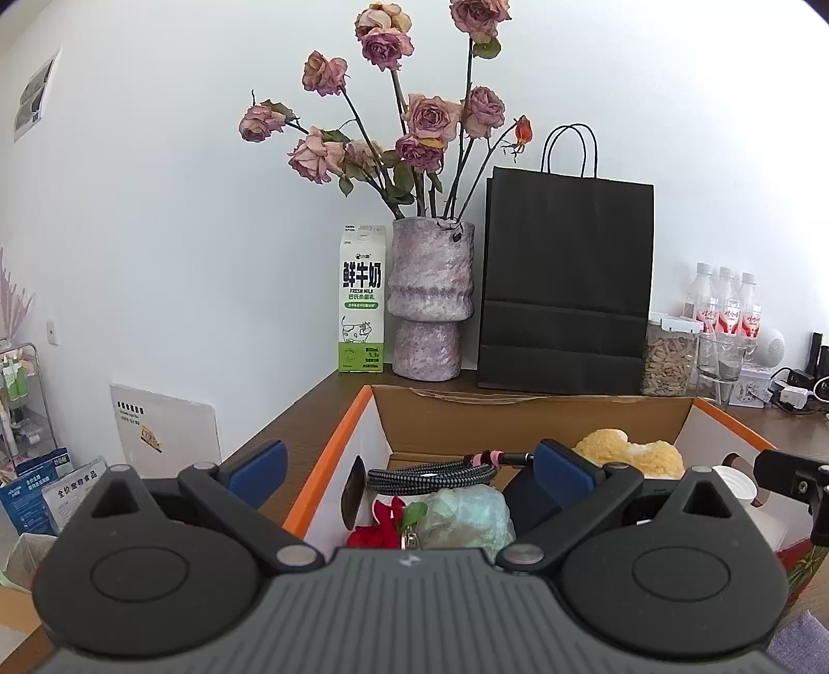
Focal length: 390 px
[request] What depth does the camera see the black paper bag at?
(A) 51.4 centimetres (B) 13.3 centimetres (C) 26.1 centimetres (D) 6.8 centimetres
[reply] (A) 51.4 centimetres
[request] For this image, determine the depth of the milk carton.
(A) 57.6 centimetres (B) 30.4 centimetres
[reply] (A) 57.6 centimetres
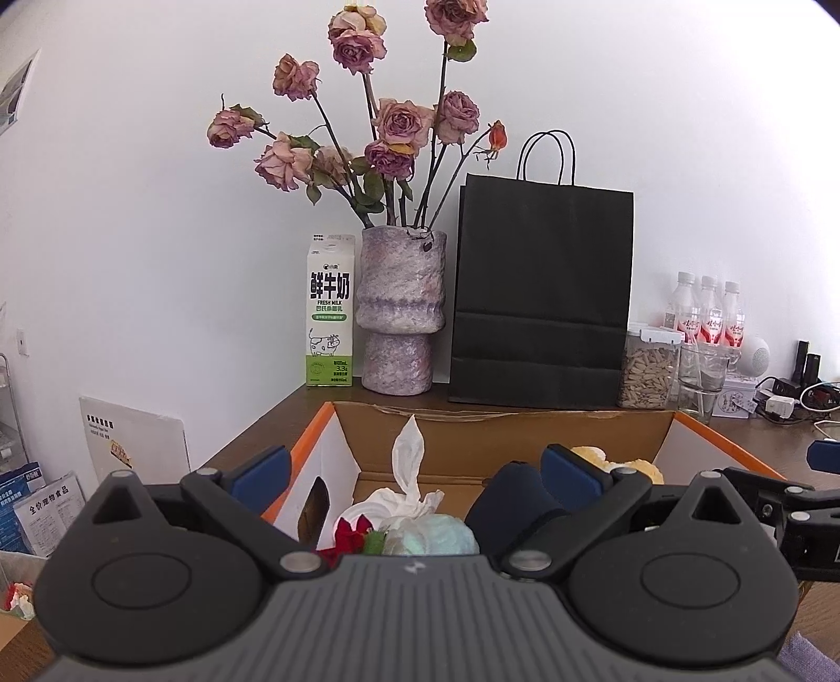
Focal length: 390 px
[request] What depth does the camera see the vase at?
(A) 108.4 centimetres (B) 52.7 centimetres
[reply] (B) 52.7 centimetres
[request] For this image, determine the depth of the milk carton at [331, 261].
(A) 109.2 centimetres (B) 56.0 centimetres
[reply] (B) 56.0 centimetres
